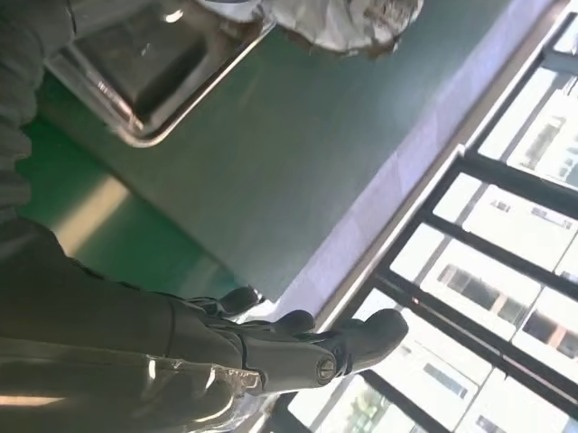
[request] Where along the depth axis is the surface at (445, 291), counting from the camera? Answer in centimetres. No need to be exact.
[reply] 249 centimetres from the camera.
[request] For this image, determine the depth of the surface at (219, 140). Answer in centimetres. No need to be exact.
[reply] Close to 34 centimetres.
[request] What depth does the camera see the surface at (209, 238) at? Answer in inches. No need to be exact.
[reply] I'd estimate 15 inches.
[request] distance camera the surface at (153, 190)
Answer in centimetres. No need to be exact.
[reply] 32 centimetres from the camera.
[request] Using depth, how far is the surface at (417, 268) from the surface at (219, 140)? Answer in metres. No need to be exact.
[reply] Around 2.49 metres, point to point.
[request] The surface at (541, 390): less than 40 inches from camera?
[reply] No
